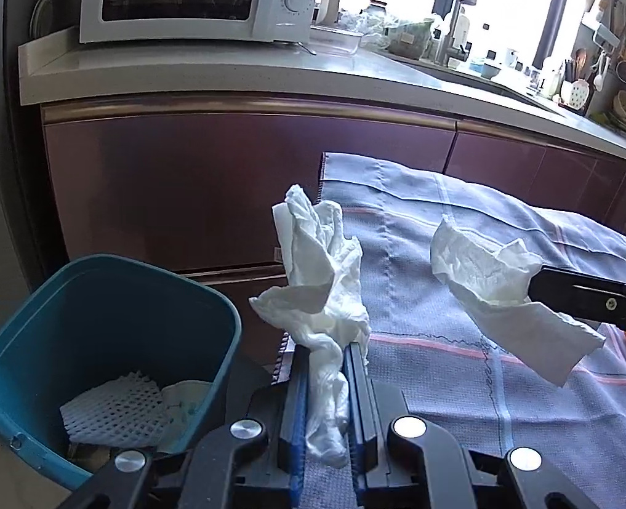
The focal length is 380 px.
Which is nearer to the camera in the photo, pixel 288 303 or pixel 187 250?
pixel 288 303

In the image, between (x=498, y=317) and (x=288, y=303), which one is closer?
(x=288, y=303)

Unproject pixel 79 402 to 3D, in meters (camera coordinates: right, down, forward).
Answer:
(-0.234, 0.146, 0.304)

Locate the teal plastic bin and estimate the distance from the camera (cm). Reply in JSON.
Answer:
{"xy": [31, 354], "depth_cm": 26.4}

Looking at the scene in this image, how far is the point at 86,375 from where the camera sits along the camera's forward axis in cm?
34.3

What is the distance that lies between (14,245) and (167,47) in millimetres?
421

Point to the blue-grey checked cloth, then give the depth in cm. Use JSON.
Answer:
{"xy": [536, 416], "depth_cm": 20.0}

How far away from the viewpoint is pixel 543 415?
0.660 feet

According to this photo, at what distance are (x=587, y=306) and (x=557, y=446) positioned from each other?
0.116 meters

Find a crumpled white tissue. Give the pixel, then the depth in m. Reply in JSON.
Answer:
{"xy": [321, 286], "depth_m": 0.120}

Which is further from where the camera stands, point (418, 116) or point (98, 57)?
point (418, 116)

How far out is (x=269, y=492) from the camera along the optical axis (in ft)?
0.220

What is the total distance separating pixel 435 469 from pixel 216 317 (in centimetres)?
28.0

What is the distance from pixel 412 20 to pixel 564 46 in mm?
1068

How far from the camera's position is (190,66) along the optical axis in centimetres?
46.0

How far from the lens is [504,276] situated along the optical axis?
15.9 centimetres

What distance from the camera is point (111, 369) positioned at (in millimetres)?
372

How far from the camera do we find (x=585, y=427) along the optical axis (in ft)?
0.633

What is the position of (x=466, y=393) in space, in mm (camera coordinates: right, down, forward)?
(95, 86, 210)

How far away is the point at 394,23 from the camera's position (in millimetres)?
1004
